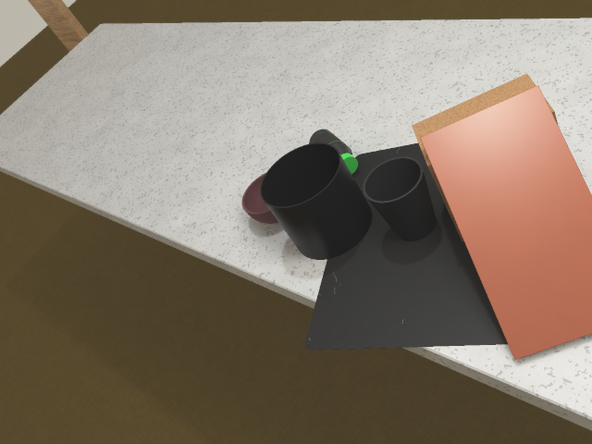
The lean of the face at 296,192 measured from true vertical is 0°.
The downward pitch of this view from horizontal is 38°.
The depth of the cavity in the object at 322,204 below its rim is 4.0 inches.
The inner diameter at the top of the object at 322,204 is 4.4 inches.
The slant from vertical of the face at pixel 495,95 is 90°.
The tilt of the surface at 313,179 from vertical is 0°.
